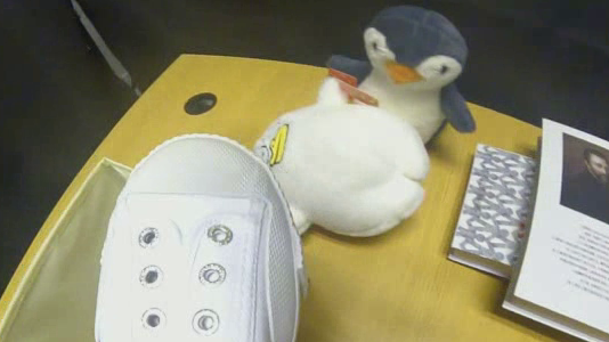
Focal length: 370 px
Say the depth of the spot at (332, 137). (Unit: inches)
14.4 inches

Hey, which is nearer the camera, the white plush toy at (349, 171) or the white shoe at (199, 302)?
The white shoe

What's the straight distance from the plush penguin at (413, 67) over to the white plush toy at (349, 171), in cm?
13.5 centimeters

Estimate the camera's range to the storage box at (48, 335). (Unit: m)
0.269 meters

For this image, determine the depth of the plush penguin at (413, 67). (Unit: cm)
34.3 centimeters

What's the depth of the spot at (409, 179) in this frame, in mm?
360 millimeters

